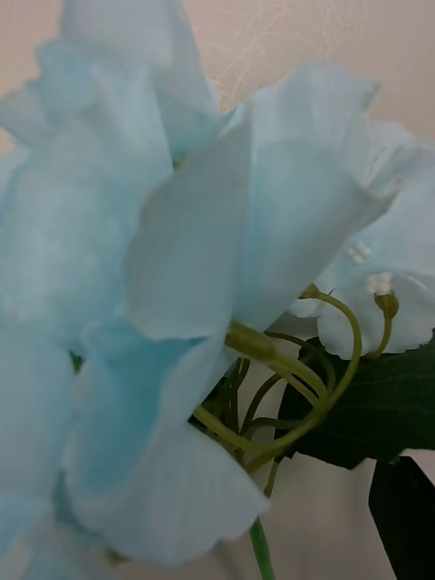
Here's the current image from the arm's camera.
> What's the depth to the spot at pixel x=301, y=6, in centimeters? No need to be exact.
12cm.
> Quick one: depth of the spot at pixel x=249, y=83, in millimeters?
126mm.
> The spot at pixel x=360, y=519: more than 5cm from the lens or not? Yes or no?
Yes.
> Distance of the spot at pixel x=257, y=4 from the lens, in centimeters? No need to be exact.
13cm.
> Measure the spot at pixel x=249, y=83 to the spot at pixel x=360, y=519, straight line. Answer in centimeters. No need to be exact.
16cm.
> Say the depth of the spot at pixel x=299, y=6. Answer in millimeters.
125mm.
